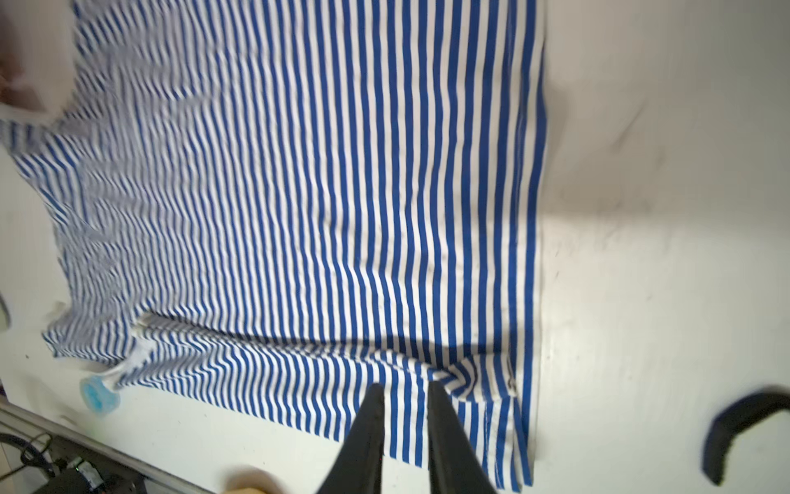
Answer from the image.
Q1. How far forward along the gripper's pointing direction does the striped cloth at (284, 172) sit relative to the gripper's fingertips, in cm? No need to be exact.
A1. ~13 cm.

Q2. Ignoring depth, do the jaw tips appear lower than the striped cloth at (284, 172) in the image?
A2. Yes.

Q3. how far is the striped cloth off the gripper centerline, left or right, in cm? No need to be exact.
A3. Left: 8 cm.

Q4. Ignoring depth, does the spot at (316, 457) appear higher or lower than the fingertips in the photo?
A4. Lower.

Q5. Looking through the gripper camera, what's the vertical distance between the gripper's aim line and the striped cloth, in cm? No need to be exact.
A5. Up: 4 cm.

